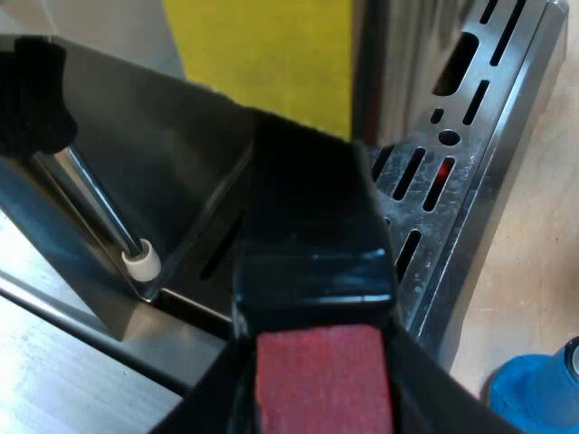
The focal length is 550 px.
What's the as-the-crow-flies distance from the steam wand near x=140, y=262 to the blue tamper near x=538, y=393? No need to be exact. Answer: approximately 177 millimeters
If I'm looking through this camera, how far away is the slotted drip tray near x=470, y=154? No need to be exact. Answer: approximately 285 millimeters
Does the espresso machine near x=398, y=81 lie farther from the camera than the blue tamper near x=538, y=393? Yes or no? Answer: no
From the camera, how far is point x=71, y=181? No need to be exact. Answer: approximately 174 millimeters
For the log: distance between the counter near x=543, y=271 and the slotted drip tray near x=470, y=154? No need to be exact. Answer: approximately 83 millimeters
